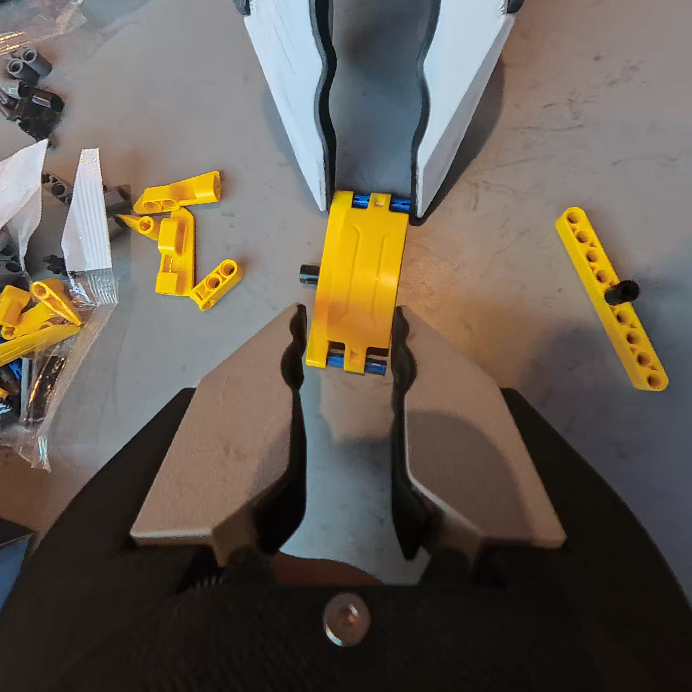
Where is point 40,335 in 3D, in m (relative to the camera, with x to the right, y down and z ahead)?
(-0.122, -0.004, 0.158)

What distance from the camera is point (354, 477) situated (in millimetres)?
151

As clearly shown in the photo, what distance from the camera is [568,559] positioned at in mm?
60

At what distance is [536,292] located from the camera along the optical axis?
0.490 ft

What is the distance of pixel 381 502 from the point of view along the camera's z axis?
0.488ft

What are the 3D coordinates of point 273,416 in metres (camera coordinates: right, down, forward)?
(-0.016, 0.016, 0.085)

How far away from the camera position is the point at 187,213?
6.61 inches

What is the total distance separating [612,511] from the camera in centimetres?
6.6

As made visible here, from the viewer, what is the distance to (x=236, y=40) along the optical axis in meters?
0.17

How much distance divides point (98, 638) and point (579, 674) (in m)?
0.06

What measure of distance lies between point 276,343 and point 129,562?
62 mm

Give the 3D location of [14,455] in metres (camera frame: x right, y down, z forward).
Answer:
(-0.141, 0.047, 0.167)

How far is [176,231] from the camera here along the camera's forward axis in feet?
0.53

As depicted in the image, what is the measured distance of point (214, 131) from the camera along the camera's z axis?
172mm
